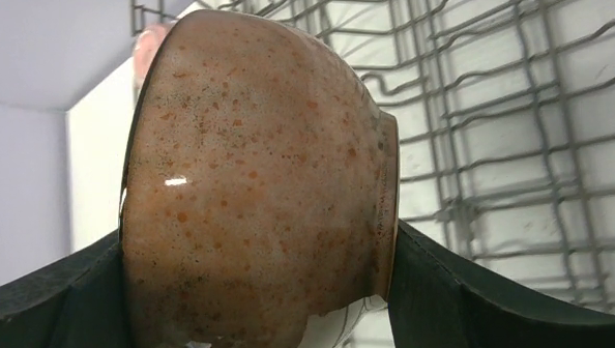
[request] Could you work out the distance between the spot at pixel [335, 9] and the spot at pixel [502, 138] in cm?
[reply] 18.7
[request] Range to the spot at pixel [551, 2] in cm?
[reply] 27.8
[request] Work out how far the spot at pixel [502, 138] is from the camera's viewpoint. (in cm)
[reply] 29.5
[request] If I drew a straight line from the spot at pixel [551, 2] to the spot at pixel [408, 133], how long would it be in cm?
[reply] 12.1
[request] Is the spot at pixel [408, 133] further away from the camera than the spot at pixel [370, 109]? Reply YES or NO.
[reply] YES
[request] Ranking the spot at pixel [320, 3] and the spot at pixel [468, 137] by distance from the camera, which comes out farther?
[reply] spot at pixel [320, 3]
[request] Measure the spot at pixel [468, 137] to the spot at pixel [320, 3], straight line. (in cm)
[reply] 18.9
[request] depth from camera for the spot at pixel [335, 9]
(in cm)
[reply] 39.6
